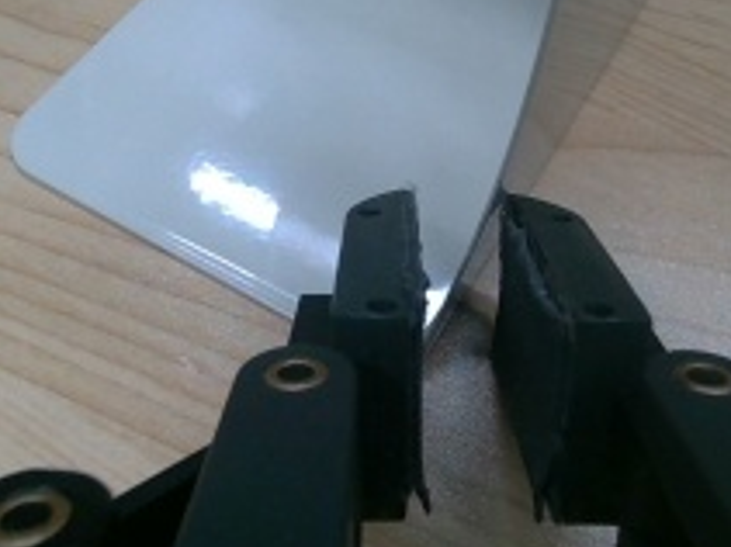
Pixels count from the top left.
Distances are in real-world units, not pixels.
<question>Next, the distance between the spot at (711, 230) and the spot at (171, 140).</question>
<answer>~9.2 cm.</answer>
<question>camera to the spot at (386, 25) longer than camera to the spot at (687, 358)? Return a boolean.</question>
<answer>True</answer>
<question>what is distance of the spot at (171, 140) to the camera</question>
<answer>~13.2 cm.</answer>
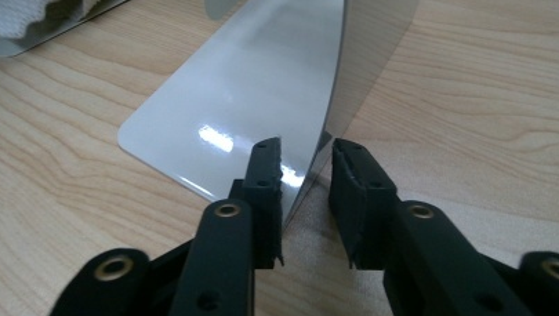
<question>Next, the distance between the spot at (61, 17) and the spot at (240, 202).</question>
<answer>~18.2 cm.</answer>
<question>camera to the spot at (556, 22) longer than camera to the spot at (301, 148)? Return a boolean.</question>
<answer>True</answer>
<question>what is distance of the spot at (61, 17) to the camera</question>
<answer>~17.5 cm.</answer>
